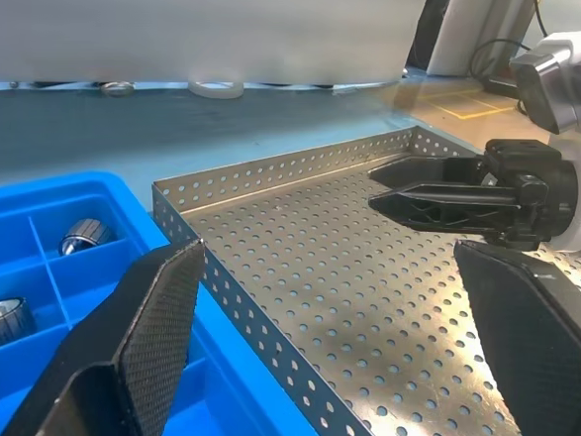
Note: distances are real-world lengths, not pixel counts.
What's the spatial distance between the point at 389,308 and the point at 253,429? 155 mm
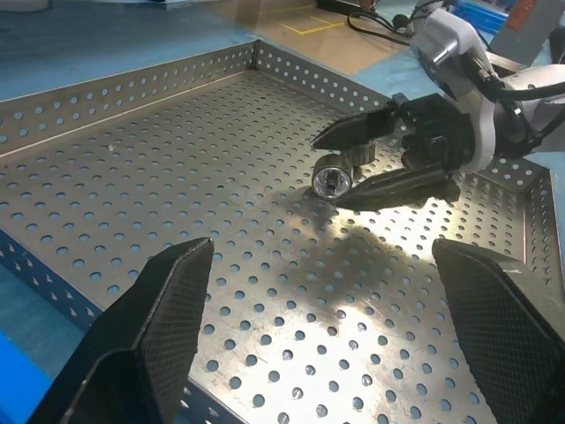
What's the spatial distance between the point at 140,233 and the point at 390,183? 183 mm
